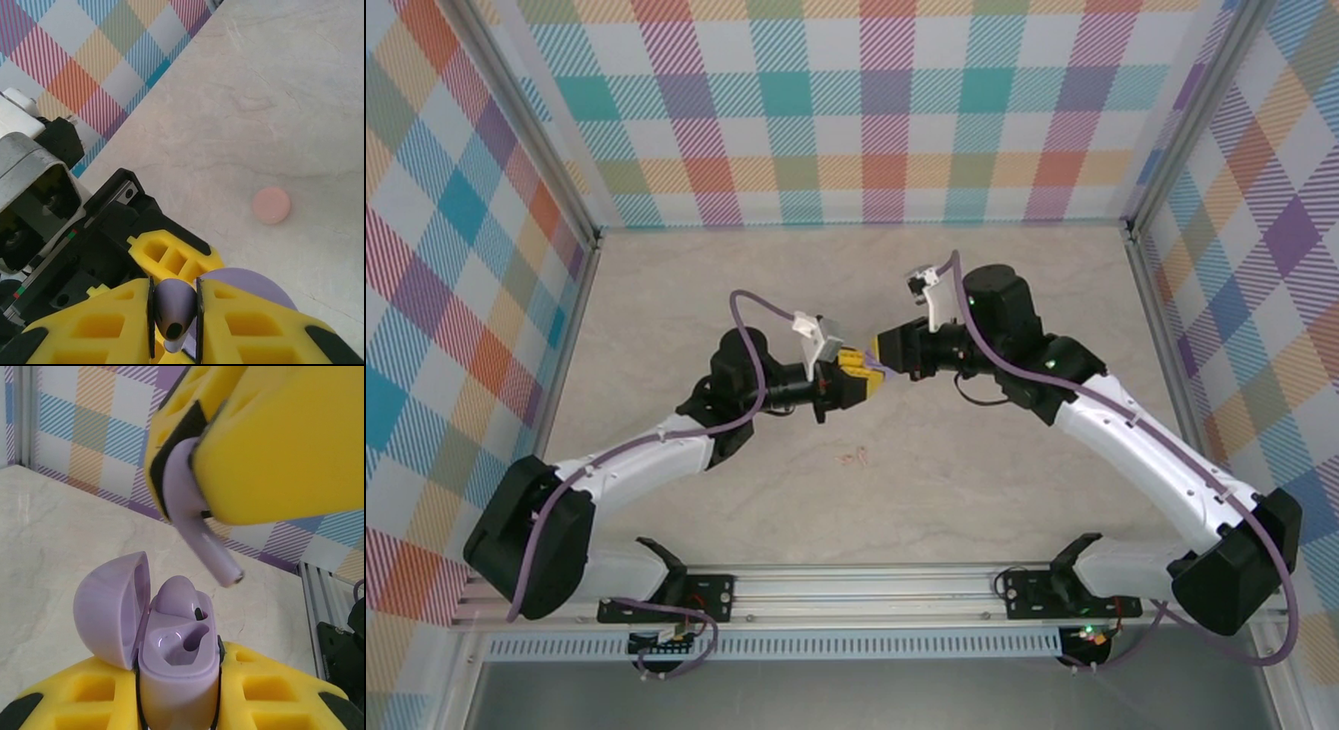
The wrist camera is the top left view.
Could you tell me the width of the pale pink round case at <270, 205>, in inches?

~2.0 in

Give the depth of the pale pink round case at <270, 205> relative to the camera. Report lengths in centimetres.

~39.7 cm

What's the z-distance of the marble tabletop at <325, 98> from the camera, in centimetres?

~43.4 cm

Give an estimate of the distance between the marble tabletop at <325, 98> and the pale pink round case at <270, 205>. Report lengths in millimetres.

~184 mm

